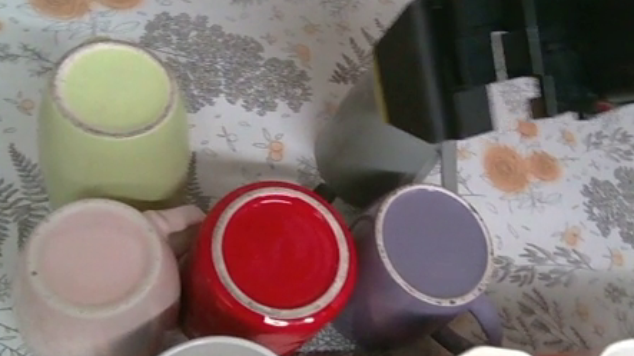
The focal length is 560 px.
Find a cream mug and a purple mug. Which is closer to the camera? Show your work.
Cream mug: at (113, 117), depth: about 25.9 cm
Purple mug: at (421, 239), depth: about 30.8 cm
Depths: 25.9 < 30.8
Closer: cream mug
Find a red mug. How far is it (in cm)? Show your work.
Pixel: (272, 260)
Edges: (194, 249), (353, 284)
Apparent span = sqrt((353 - 194)^2 + (284 - 249)^2) = 163 px
True span: about 8.1 cm
Depth = focal length * true span / apparent span = 560 * 8.1 / 163 = 27.8 cm
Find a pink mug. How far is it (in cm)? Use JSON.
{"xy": [96, 285], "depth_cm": 22.7}
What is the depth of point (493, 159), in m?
0.468
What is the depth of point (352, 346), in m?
0.360
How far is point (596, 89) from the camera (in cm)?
22.8
